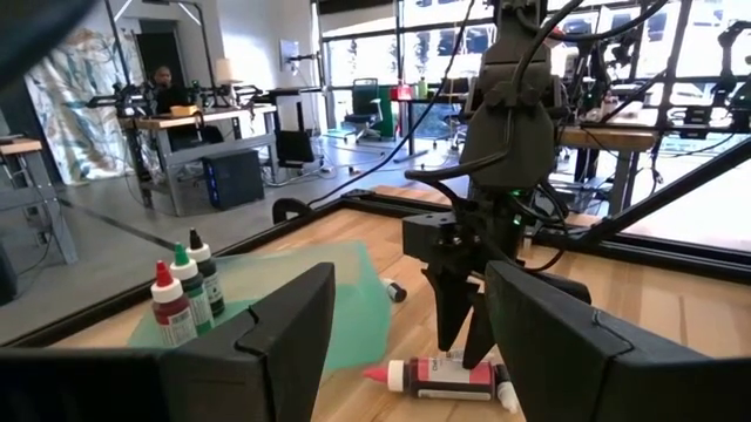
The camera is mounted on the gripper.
To put the red cap @ <162, 273> dead centre, is aiming the camera a bit more to the left the correct fix?

yes

To hold on to the red cap @ <162, 273> for as long as possible while panning, which way should the camera go, right or left?

left

